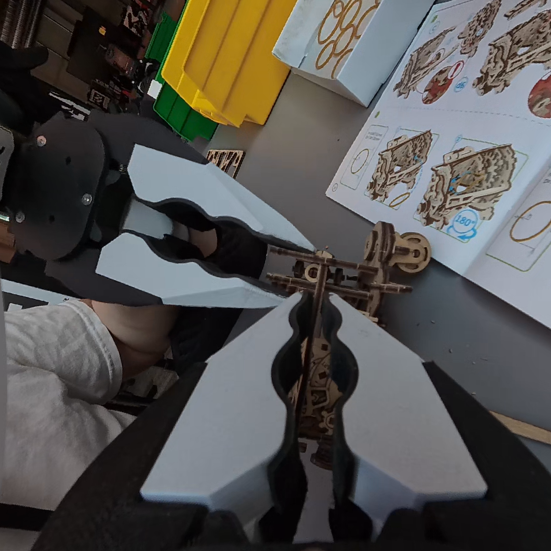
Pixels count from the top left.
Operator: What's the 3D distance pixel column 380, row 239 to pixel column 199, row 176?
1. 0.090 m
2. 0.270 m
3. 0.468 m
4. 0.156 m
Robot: 1
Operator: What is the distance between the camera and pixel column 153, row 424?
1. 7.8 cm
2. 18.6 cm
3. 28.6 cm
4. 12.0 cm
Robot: 1
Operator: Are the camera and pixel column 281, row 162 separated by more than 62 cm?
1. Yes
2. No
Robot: 2
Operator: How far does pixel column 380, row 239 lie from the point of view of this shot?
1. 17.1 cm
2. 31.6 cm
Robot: 1
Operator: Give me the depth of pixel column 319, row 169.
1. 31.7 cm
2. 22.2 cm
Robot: 1
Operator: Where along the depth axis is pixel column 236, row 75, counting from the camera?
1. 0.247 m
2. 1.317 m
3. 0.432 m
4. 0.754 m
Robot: 3
